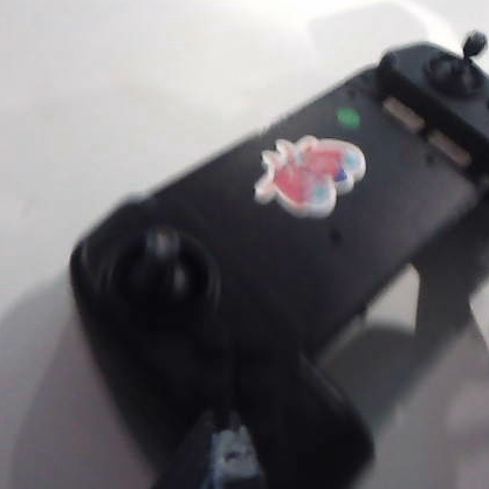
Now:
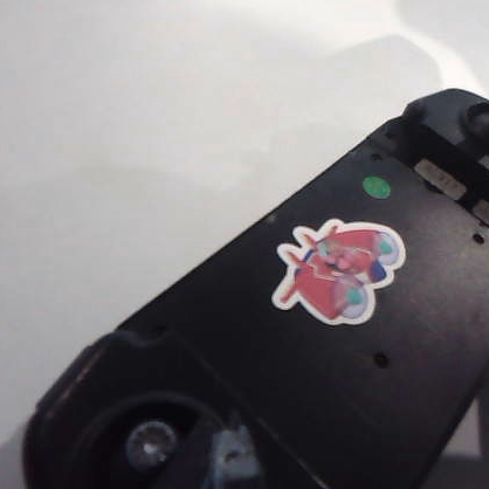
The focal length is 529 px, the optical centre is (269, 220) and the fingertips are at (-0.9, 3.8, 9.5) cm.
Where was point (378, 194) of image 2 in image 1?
[349, 121]
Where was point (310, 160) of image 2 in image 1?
[299, 95]
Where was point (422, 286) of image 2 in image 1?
[376, 189]
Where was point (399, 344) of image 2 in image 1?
[351, 227]
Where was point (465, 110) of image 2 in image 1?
[428, 58]
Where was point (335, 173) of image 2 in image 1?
[315, 104]
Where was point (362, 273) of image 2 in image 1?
[327, 174]
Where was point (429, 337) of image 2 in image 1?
[375, 225]
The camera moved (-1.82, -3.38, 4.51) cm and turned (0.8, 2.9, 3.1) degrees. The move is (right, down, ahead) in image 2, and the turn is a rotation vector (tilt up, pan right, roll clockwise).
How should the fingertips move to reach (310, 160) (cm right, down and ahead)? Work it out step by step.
Same point in image 1: (299, 95)
Lens distortion: small
Without the rotation = (299, 95) rotated by (-0.8, -2.9, -3.1) degrees = (266, 102)
Parallax in y = 102 - 160 = -58 px
Pixels from centre = 102 - 220 = -118 px
Depth = (focal length * move down - pixels from centre * move ahead) / parallax = (529 * (-3.38) - (-118) * 4.51) / (-58) = (-1788.02 - (-532.18)) / (-58) = -1255.84 / (-58) = 21.7 cm
Right of the camera = (x - centre x) * depth / focal length = (310 - 269) * 21.7 / 529 = 1.7 cm
Down from the camera = (y - centre y) * depth / focal length = (160 - 220) * 21.7 / 529 = -2.5 cm
From the fingertips = (right, down, depth) - fingertips = (1.7, -2.5, 21.7) - (-0.9, 3.8, 9.5) = (2.6, -6.3, 12.2) cm
Between the fingers? no
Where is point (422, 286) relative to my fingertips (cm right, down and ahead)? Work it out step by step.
Same point in image 1: (376, 189)
Lens distortion: small
Without the rotation = (376, 189) rotated by (-0.8, -2.9, -3.1) degrees = (347, 192)
Parallax in y = 192 - 286 = -94 px
Pixels from centre = 192 - 220 = -28 px
Depth = (focal length * move down - pixels from centre * move ahead) / parallax = (529 * (-3.38) - (-28) * 4.51) / (-94) = (-1788.02 - (-126.28)) / (-94) = -1661.74 / (-94) = 17.7 cm
Right of the camera = (x - centre x) * depth / focal length = (422 - 269) * 17.7 / 529 = 5.1 cm
Down from the camera = (y - centre y) * depth / focal length = (286 - 220) * 17.7 / 529 = 2.2 cm
From the fingertips = (right, down, depth) - fingertips = (5.1, 2.2, 17.7) - (-0.9, 3.8, 9.5) = (6.0, -1.6, 8.2) cm
Between the fingers? no
